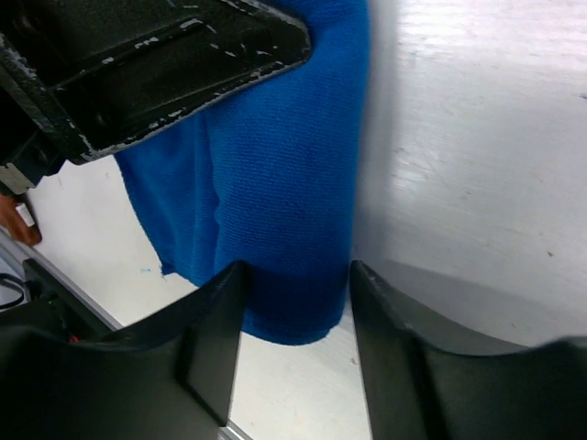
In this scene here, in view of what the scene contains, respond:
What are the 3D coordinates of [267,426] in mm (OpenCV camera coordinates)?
(-22, 135, 240)

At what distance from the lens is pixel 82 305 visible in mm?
374

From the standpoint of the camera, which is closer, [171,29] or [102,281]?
[171,29]

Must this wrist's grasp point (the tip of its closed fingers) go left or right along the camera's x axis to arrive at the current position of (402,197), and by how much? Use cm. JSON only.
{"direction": "right", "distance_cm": 4.1}

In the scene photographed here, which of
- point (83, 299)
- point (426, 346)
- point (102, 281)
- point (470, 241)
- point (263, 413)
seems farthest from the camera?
point (83, 299)

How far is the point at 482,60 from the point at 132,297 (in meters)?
0.306

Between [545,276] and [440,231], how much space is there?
0.037m

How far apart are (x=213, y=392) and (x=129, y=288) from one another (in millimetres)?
254

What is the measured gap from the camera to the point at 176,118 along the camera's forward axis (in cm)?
12.0

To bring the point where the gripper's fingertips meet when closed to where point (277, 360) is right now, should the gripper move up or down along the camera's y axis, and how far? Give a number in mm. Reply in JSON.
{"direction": "down", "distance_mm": 63}

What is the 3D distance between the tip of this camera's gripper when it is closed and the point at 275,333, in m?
0.028

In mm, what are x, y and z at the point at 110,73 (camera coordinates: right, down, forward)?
(-59, -47, 110)

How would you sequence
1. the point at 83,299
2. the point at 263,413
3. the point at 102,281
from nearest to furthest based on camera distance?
the point at 263,413 → the point at 102,281 → the point at 83,299

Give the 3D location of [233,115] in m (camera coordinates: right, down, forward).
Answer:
(-0.024, -0.040, 0.130)

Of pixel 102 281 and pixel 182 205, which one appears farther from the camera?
pixel 102 281

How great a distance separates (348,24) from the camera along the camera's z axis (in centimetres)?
12.0

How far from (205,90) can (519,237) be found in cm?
11.7

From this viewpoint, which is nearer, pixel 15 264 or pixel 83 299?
pixel 83 299

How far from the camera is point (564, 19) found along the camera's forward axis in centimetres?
10.0

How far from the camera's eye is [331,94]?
0.123 metres

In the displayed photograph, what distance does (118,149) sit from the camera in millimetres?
117

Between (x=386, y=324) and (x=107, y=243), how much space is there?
0.296 metres

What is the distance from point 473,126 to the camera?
0.395 feet

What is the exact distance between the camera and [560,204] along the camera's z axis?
0.365 ft

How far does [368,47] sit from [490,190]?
0.065m

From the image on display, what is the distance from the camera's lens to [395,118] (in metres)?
0.136

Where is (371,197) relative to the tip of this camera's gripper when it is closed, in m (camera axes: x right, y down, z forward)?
(0.031, -0.030, 0.001)
